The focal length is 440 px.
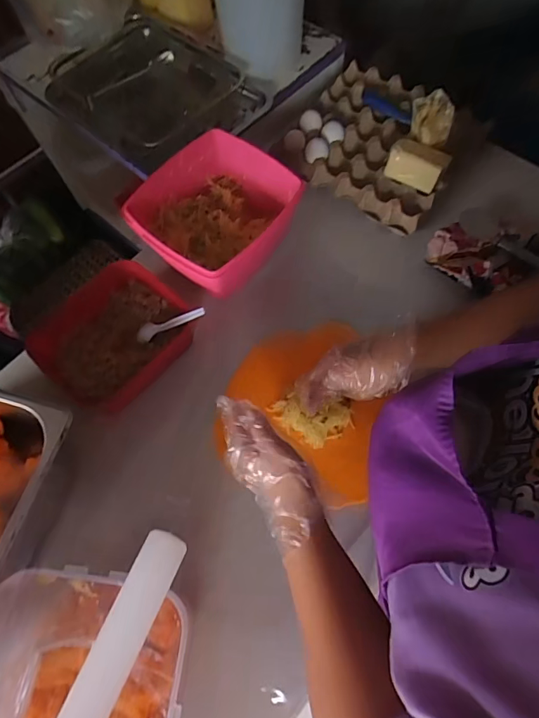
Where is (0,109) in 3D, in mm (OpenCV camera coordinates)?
(-604, -561, 977)

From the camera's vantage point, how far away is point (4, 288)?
118.3 cm

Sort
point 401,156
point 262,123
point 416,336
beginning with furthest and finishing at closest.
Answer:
point 262,123 → point 401,156 → point 416,336

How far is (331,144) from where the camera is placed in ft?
2.46

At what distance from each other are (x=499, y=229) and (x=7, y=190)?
1182mm

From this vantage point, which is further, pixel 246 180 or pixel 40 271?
pixel 40 271

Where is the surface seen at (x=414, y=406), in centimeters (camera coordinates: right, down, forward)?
(9.5, 3.1, 28.6)

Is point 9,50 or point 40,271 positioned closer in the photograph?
point 9,50

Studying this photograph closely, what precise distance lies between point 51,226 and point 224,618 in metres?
1.11

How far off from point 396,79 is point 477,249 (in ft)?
1.20

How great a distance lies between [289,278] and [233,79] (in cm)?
35.9

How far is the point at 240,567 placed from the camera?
55.8 centimetres

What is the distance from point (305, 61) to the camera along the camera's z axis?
2.624 ft

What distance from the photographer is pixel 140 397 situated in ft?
2.02

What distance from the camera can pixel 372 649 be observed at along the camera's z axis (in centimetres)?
34.3

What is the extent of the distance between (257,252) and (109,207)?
65.7 cm

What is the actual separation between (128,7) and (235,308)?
55.8cm

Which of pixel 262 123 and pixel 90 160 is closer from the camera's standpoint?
pixel 262 123

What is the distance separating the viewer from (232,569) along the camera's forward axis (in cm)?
55.6

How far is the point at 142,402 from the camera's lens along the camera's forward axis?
0.62m

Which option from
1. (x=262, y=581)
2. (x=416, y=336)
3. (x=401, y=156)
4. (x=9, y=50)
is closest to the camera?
(x=416, y=336)

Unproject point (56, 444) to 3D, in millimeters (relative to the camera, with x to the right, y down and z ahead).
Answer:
(-228, 91, 466)

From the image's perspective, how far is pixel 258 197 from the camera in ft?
2.30
